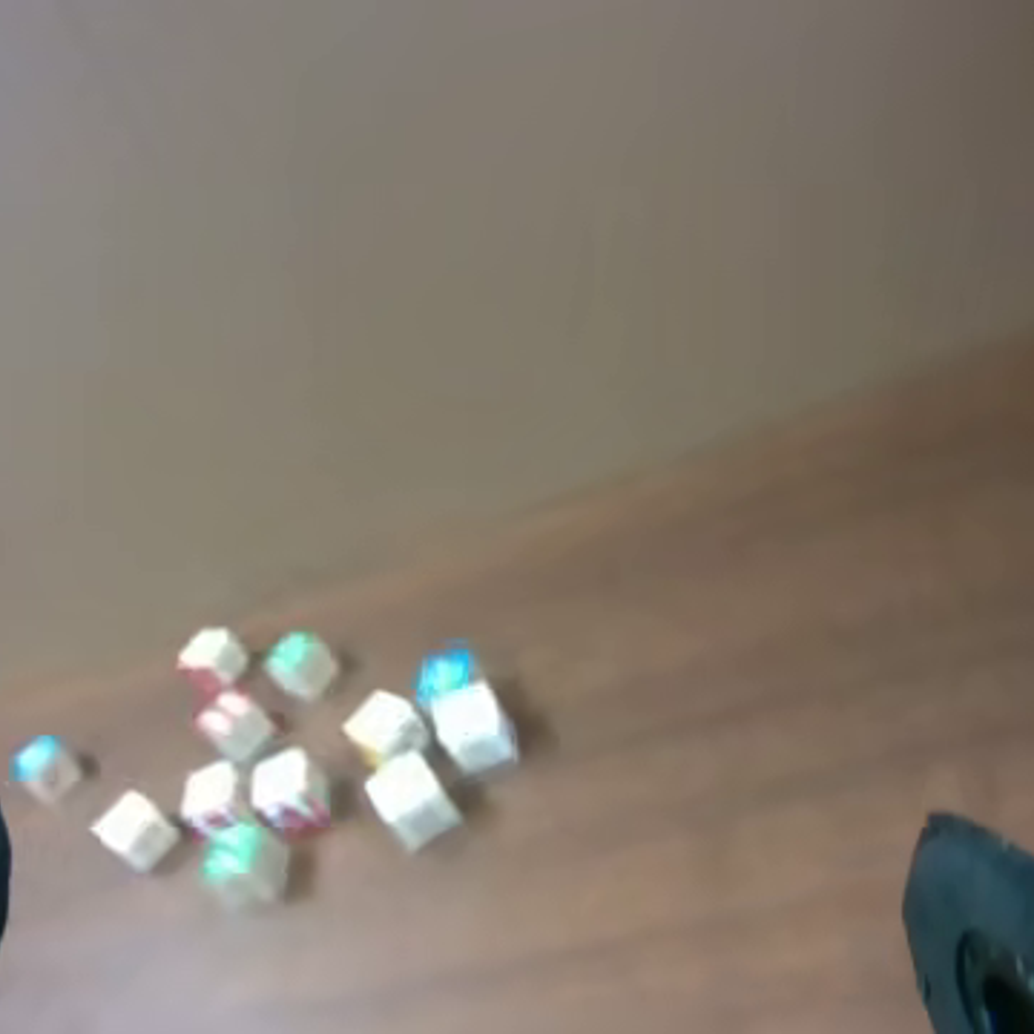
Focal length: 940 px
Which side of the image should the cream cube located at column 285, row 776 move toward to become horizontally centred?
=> Right.
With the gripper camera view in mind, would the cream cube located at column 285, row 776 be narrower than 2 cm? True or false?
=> False.
